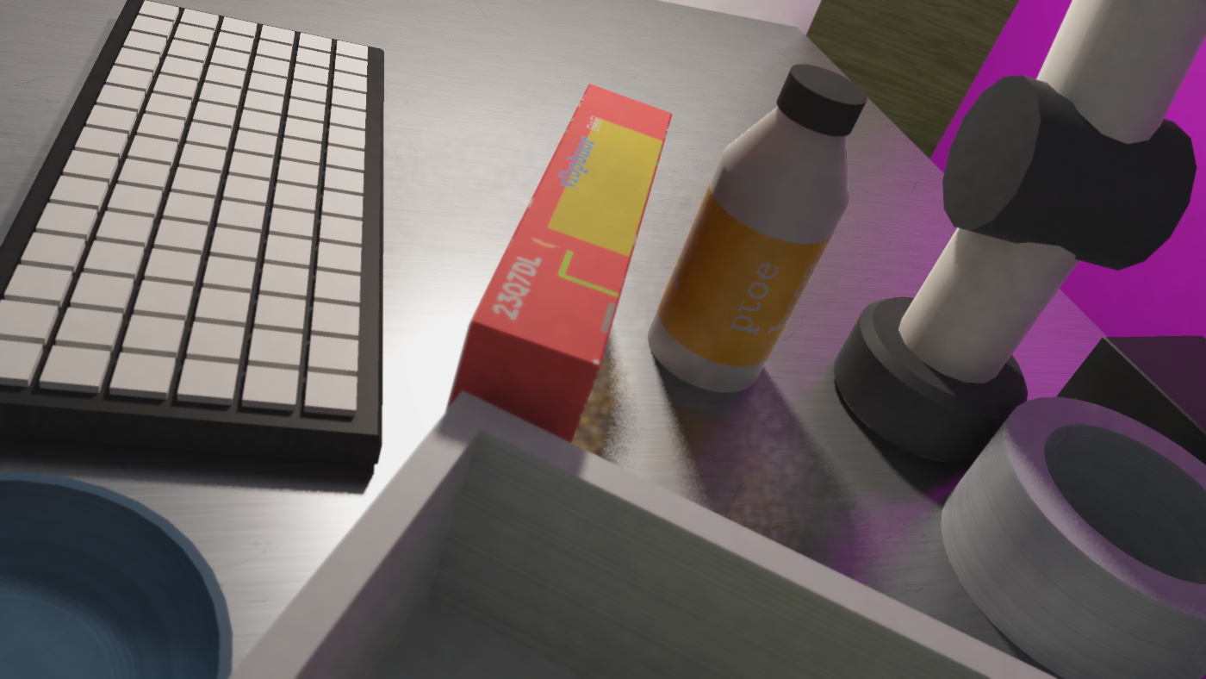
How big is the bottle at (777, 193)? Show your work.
Actual size ~ 13.5 cm
Edge pixels: (684, 380), (837, 74)
Size in the image = sqrt((837 - 684)**2 + (380 - 74)**2) = 342 px
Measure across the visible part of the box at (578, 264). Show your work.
Actual size ~ 3.5 cm
Edge pixels: (508, 245), (624, 278)
Size in the image = sqrt((624 - 508)**2 + (278 - 245)**2) = 121 px
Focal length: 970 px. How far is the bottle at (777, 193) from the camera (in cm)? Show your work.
Depth = focal length * actual size / size in the image = 970 * 13.5 / 342 = 38.3 cm
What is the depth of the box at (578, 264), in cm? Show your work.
Depth = focal length * actual size / size in the image = 970 * 3.5 / 121 = 28.1 cm
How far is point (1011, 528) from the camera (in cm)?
34.4
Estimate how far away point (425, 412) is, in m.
0.351
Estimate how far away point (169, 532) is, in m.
0.258
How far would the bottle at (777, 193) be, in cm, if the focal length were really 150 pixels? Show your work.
Depth = focal length * actual size / size in the image = 150 * 13.5 / 342 = 5.9 cm
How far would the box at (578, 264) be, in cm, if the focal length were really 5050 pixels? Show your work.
Depth = focal length * actual size / size in the image = 5050 * 3.5 / 121 = 146.1 cm
